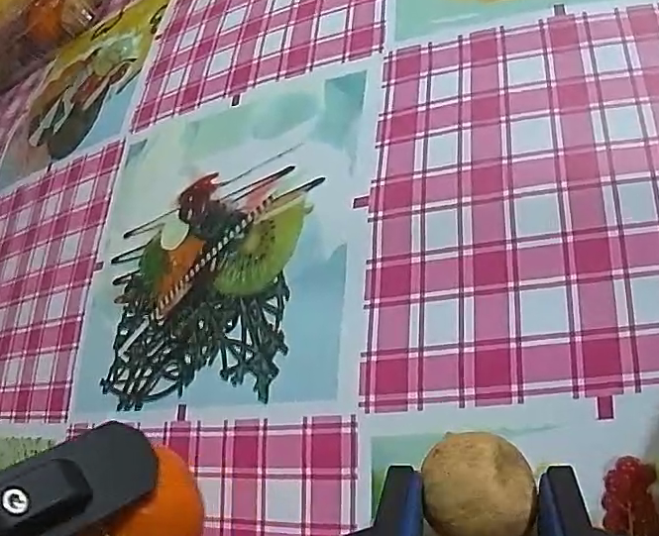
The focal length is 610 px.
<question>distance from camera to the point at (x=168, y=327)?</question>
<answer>20.0 centimetres</answer>
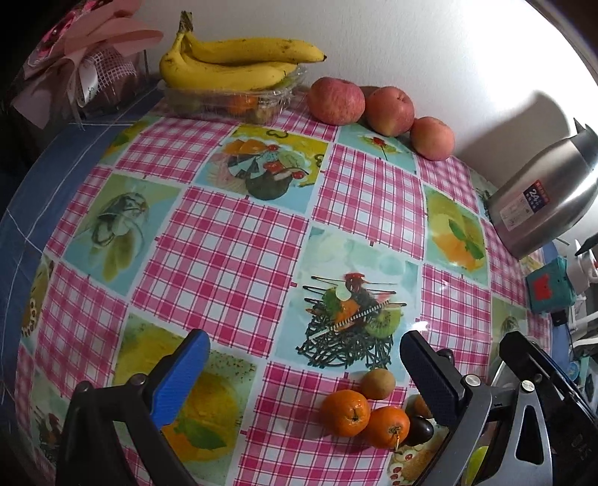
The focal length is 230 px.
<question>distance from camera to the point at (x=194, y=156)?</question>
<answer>21.0 centimetres</answer>
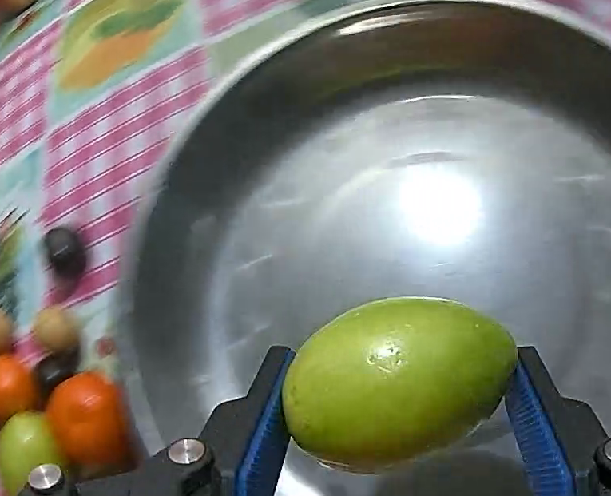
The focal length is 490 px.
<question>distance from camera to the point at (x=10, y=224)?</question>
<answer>27.4 centimetres</answer>
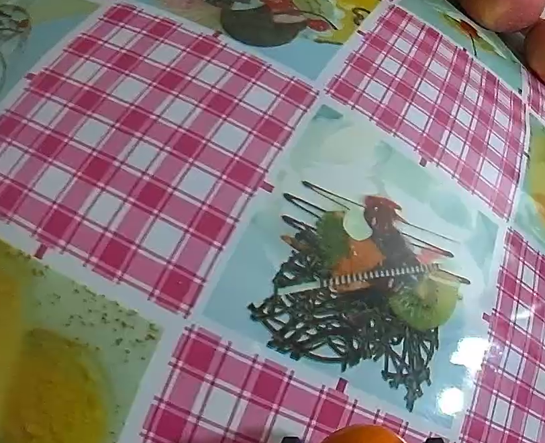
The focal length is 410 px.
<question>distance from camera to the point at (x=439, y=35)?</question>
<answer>25.9 centimetres</answer>
